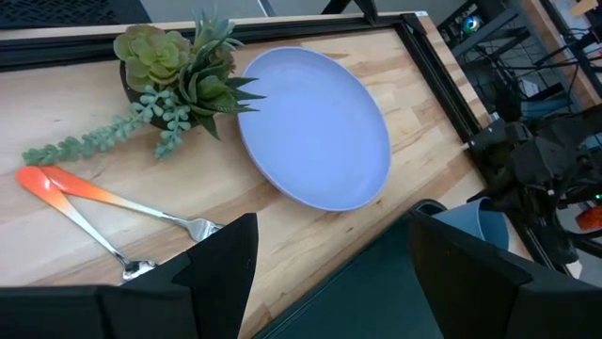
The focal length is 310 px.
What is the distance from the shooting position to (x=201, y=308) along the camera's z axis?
0.062 m

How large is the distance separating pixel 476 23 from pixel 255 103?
2.494 meters

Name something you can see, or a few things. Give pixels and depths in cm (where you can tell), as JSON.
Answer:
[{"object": "spoon", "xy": [136, 269]}, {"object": "fork", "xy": [193, 224], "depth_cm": 32.3}]

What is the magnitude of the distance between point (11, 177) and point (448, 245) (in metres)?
0.344

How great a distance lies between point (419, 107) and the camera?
2.068ft

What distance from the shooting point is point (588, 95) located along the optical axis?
1.547m

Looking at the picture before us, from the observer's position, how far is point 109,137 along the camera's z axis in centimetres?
29.5

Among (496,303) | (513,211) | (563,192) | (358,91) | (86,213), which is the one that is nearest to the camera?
(496,303)

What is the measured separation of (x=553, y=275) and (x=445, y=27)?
2.859 meters

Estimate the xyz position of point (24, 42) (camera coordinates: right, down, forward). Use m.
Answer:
(-0.266, -0.124, 0.289)

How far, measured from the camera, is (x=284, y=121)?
1.429ft

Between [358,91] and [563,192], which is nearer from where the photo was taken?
[563,192]

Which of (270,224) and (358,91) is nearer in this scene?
(270,224)

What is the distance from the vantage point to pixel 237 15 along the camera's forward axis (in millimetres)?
1628

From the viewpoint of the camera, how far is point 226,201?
35.2cm

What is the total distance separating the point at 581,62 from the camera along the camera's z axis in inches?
61.54

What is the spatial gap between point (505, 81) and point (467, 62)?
0.467m

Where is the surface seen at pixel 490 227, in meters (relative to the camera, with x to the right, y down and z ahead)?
(0.275, 0.080, 0.446)
